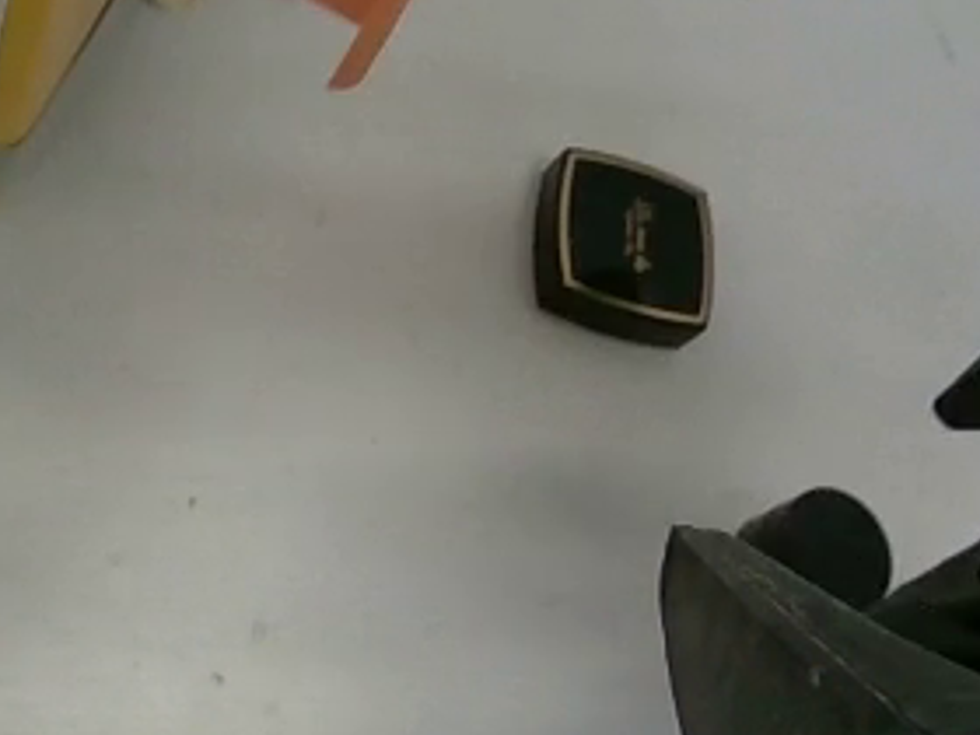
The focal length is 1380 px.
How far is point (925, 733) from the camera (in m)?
0.087
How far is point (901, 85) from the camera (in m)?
0.622
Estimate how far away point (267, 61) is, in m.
0.504
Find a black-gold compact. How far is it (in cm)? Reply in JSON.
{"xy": [624, 232], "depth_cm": 50.7}
